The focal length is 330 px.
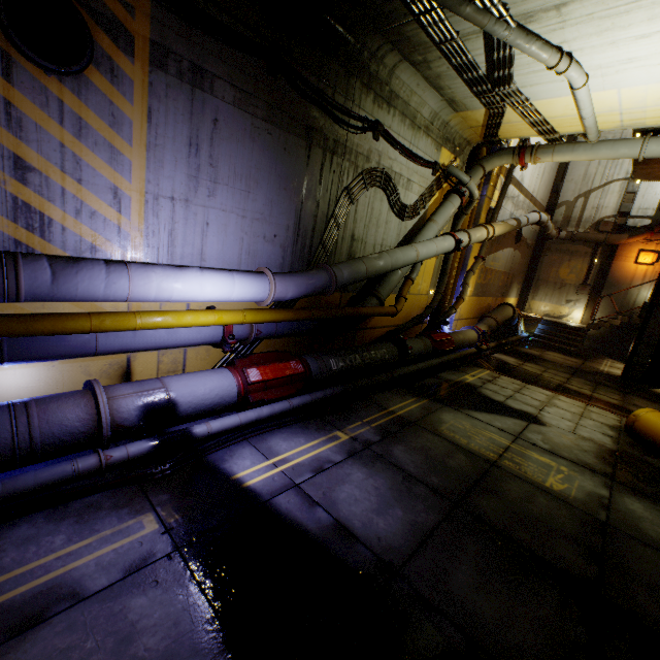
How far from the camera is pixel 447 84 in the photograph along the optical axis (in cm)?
780

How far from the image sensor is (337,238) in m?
7.77

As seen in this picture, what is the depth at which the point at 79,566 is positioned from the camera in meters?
2.83

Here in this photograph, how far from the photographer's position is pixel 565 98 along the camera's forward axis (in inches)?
298

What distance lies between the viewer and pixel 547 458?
593 cm

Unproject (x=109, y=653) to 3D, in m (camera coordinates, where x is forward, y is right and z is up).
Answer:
(2.31, -1.54, -2.26)

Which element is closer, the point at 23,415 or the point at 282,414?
the point at 23,415

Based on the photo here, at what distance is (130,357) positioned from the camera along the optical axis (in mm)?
5188

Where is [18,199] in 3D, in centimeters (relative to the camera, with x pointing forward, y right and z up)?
(382, -361, 151)

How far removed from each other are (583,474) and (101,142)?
880 cm

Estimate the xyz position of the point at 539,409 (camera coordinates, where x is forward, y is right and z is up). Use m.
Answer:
(8.18, 5.20, -1.98)

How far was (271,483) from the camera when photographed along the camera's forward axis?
4.19 meters

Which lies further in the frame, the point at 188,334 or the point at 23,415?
the point at 188,334

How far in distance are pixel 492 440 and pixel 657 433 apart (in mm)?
3461

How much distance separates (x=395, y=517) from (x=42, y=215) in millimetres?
5624

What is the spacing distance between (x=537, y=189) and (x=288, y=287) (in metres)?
18.1

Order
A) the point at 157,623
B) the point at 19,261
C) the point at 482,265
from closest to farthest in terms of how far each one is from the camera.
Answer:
1. the point at 157,623
2. the point at 19,261
3. the point at 482,265

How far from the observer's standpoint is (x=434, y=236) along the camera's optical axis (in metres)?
9.58

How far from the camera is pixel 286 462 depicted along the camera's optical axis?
15.2ft

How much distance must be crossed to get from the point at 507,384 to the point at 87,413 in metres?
10.1

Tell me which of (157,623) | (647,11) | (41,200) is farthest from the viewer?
(647,11)

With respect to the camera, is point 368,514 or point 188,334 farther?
point 188,334

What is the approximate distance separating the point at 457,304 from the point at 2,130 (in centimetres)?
1228
